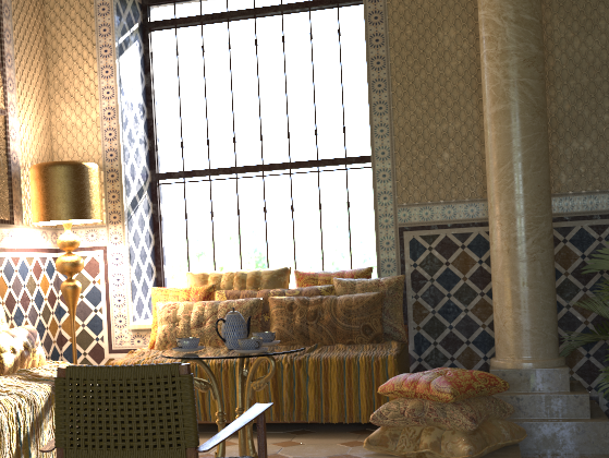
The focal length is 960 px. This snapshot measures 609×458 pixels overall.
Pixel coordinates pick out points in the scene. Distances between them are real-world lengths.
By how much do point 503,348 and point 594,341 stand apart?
1211 mm

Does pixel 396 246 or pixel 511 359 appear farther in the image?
pixel 396 246

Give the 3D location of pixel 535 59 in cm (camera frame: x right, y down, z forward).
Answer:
(211, -155, 923)

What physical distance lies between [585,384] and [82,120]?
20.1 feet

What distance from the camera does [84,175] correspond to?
9904 mm

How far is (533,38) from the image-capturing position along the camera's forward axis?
923 cm

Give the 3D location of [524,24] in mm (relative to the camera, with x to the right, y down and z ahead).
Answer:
(2004, -1866, 9210)

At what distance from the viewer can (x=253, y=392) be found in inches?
281

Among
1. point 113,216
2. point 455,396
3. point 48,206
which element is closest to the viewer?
point 455,396

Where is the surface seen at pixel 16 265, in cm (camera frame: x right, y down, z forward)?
(-304, 38, 998)

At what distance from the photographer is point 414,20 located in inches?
406

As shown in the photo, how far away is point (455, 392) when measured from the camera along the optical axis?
7682 millimetres

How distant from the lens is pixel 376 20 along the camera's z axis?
34.0ft

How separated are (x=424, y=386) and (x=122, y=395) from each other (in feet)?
13.9

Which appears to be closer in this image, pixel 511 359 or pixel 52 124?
pixel 511 359

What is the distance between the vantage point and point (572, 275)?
9943mm

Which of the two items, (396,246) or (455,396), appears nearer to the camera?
(455,396)

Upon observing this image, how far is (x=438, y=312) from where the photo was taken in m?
10.2

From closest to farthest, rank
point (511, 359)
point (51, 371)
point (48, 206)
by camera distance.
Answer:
1. point (51, 371)
2. point (511, 359)
3. point (48, 206)

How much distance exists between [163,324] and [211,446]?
19.9 feet

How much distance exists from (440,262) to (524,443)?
220 cm

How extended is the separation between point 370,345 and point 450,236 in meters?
1.54

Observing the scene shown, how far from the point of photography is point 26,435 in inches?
281
